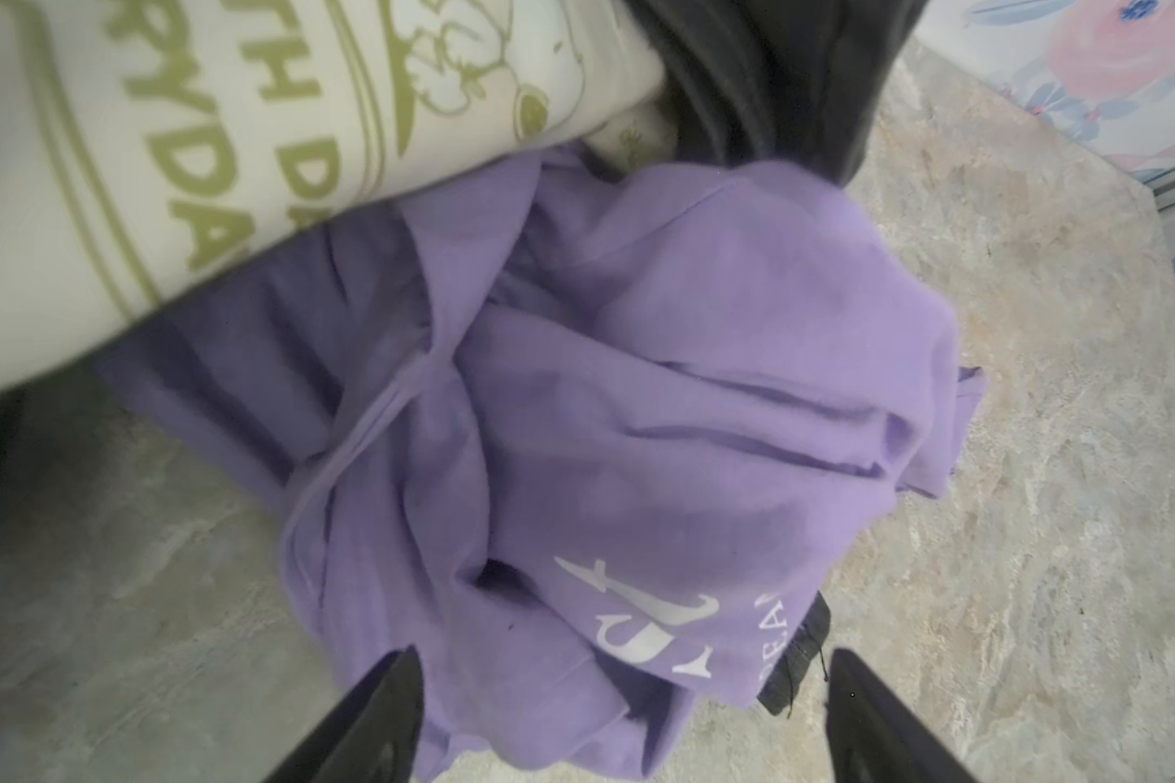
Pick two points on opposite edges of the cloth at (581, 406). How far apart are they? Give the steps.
Actual size: about 17.9 cm
Edges: (303, 622), (849, 199)
Size in pixels = sqrt((849 - 303)^2 + (622 - 199)^2) = 691 px
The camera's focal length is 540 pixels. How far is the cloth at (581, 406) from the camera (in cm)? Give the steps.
Distance from the camera = focal length * actual size / size in pixels = 540 * 17.9 / 691 = 14.0 cm
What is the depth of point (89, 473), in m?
0.158
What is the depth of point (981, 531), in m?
0.326
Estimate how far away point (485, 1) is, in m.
0.094
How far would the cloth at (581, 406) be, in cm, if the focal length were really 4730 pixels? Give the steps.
Distance from the camera = focal length * actual size / size in pixels = 4730 * 17.9 / 691 = 122.5 cm
